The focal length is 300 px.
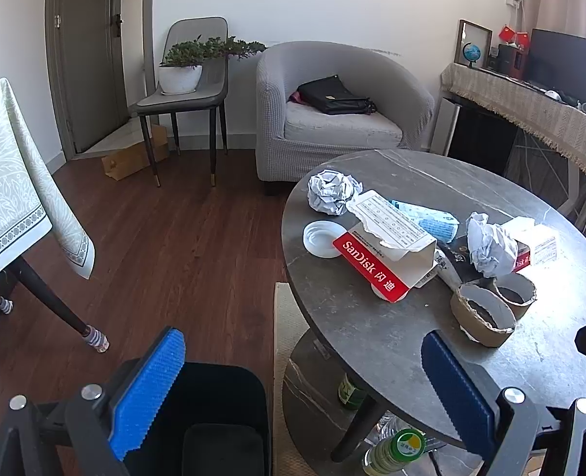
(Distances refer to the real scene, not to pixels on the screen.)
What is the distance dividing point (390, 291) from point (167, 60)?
1.340 metres

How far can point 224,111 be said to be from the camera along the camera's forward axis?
1.599 m

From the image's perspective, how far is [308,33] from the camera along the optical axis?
52.59 inches

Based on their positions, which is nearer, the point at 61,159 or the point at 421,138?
the point at 421,138

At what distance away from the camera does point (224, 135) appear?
1627 millimetres

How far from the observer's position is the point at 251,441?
53.1 cm

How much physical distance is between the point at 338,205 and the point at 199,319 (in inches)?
25.74

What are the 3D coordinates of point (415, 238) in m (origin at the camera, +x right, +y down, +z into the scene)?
(0.084, 0.000, 0.193)

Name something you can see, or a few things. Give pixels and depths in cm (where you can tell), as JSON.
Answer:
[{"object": "torn SanDisk box", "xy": [381, 255]}, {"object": "small paper ball", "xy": [330, 192], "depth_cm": 28.6}, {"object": "white lid", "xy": [321, 238], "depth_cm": 27.0}, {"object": "potted plant", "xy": [187, 66], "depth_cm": 112.1}, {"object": "grey armchair", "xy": [337, 115], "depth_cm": 118.8}, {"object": "empty black bin", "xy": [206, 435], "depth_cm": 53.3}]

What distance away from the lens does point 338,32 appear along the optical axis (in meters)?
1.328

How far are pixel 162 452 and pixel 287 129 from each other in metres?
1.071

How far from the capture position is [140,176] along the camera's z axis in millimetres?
1482

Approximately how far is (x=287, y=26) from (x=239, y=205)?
1.020 metres

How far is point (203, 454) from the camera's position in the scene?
1.619 ft

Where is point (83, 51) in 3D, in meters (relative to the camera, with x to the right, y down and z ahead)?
(-1.616, -1.445, 1.520)

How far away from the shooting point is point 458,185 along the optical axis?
0.391 meters

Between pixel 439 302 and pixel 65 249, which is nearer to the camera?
pixel 439 302

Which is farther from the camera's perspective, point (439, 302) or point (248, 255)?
point (248, 255)
